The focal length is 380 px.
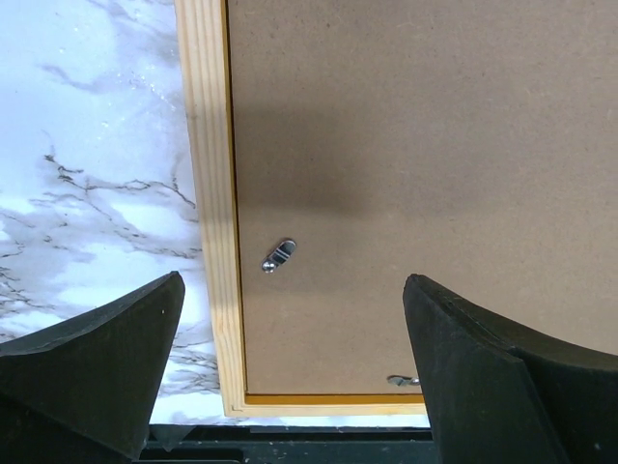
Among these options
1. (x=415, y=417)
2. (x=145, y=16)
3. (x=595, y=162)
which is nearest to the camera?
(x=145, y=16)

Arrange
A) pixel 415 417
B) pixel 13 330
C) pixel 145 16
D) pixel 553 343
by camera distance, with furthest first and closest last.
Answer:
pixel 415 417 > pixel 13 330 > pixel 145 16 > pixel 553 343

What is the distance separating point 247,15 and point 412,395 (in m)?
0.250

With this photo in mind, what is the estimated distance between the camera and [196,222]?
186 mm

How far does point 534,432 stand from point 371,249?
0.138 meters

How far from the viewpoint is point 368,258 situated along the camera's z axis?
0.204 metres

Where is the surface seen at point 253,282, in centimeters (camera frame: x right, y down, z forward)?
(-3.2, 2.5, 20.9)

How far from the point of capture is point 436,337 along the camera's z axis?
0.112m

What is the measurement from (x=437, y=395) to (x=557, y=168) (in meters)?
0.129

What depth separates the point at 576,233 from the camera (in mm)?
200

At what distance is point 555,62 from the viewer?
14.9cm

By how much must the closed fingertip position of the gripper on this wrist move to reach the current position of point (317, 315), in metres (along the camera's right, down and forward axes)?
(0.010, 0.029, 0.079)

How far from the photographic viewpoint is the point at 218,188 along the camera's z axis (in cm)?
16.5

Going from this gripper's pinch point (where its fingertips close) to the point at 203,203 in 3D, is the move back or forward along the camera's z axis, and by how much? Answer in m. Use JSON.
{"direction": "forward", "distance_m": 0.021}

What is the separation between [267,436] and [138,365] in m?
0.244

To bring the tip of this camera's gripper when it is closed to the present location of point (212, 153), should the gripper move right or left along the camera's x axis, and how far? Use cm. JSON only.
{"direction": "left", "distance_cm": 3.4}

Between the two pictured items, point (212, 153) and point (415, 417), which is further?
point (415, 417)

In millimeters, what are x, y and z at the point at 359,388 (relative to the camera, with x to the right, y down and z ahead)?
(34, 108, 268)

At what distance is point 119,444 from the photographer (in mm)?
97

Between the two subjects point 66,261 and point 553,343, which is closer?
point 553,343

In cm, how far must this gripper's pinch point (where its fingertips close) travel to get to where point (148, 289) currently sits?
5.4

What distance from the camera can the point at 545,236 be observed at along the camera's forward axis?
20.0cm

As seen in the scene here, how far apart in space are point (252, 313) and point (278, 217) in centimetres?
6.9

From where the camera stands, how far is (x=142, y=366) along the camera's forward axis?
0.111 metres

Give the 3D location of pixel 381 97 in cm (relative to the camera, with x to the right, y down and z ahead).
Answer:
(2.9, -5.7, 15.4)

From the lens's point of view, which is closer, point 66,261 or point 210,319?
point 66,261

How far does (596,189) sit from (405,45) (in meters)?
0.123
